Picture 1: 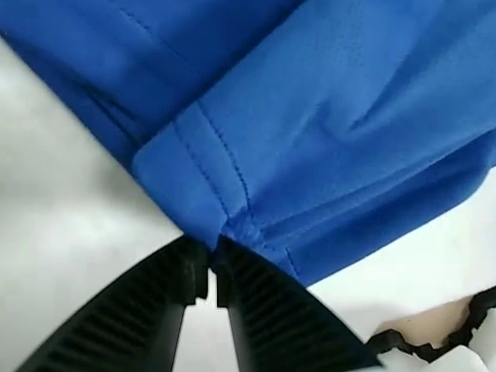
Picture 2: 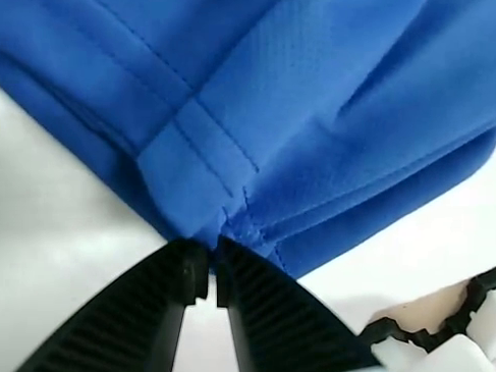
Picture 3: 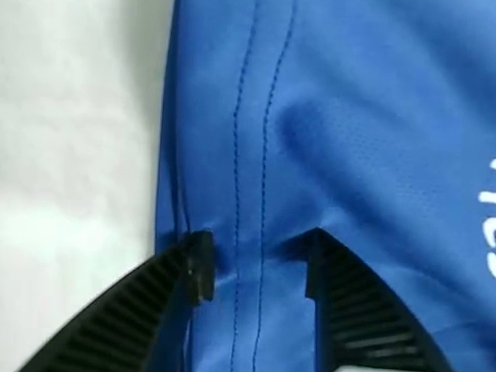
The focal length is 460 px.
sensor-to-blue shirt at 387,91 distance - 112 mm
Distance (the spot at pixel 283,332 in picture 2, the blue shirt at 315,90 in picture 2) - 56 mm
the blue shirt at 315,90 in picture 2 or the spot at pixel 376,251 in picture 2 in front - The blue shirt at 315,90 in picture 2
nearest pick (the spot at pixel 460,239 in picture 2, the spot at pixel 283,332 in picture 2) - The spot at pixel 283,332 in picture 2
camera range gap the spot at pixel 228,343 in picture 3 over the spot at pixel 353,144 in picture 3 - 28 mm
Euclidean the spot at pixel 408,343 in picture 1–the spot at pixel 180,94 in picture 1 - 178 mm
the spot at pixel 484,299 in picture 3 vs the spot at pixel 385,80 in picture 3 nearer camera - The spot at pixel 385,80 in picture 3
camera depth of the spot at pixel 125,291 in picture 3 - 102 mm
